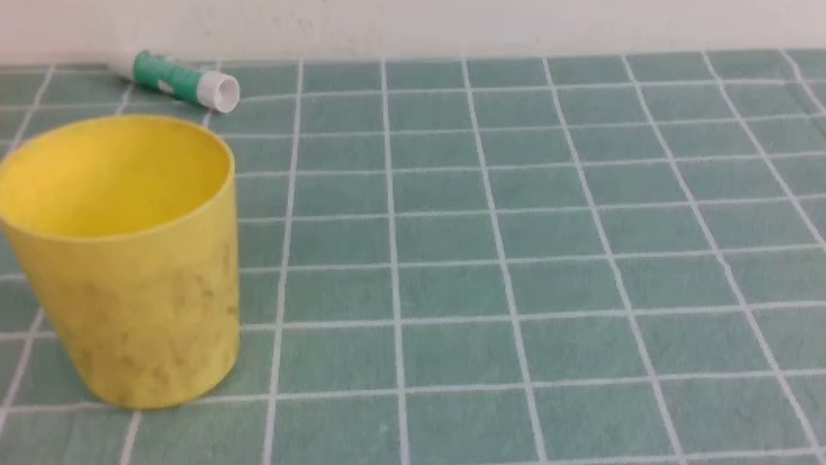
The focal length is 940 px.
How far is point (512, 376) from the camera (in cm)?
37.4
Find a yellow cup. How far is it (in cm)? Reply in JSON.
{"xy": [124, 265], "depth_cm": 29.5}
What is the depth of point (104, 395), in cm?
35.1
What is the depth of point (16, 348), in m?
0.381
